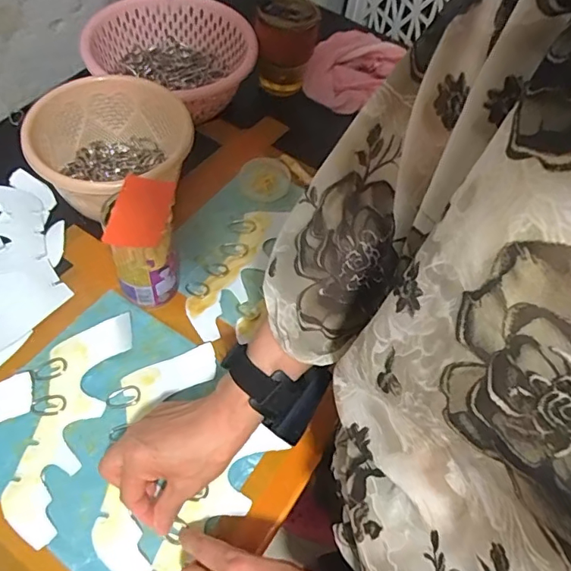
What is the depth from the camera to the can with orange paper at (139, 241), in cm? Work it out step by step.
Opposite edges: (138, 176), (141, 307)
Actual span across the view ≈ 13.2 cm
Span in the image = sqrt((141 - 138)^2 + (307 - 176)^2) = 131 px
Focal length ≈ 500 px
Depth = focal length * actual span / span in the image = 500 * 13.2 / 131 = 50.4 cm
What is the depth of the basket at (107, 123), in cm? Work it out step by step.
Opposite edges: (40, 178), (176, 96)
Actual span across the view ≈ 18.2 cm
Span in the image = sqrt((176 - 40)^2 + (178 - 96)^2) = 159 px
Depth = focal length * actual span / span in the image = 500 * 18.2 / 159 = 57.2 cm
